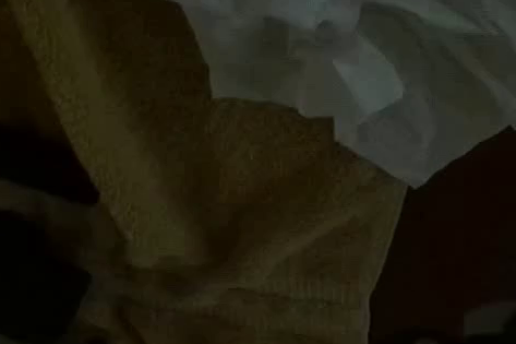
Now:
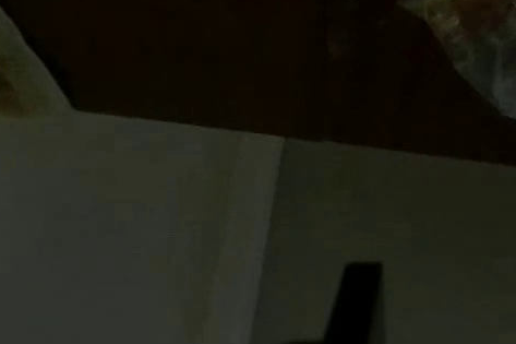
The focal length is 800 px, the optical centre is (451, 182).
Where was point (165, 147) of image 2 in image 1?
out of view
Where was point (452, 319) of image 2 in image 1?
out of view
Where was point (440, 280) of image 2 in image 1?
out of view
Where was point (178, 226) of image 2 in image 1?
out of view
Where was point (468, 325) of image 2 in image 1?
out of view
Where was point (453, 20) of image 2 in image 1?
out of view
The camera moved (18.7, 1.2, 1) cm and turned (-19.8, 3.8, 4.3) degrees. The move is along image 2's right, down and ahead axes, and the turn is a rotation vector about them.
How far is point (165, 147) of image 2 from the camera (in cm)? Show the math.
Same point in image 1: out of view, so can't triangulate
Estimated depth ≈ 189.4 cm
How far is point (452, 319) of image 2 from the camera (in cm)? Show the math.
Same point in image 1: out of view, so can't triangulate
Estimated depth ≈ 173.2 cm
